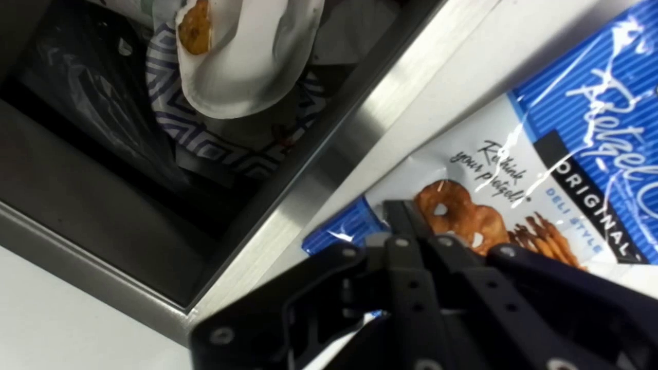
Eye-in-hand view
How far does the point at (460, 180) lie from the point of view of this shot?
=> 0.163 m
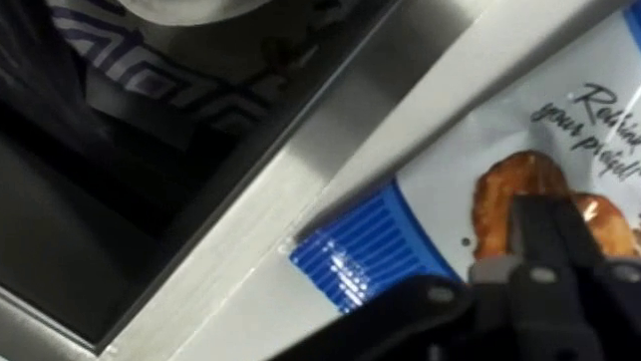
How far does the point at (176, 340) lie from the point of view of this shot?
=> 0.221 m
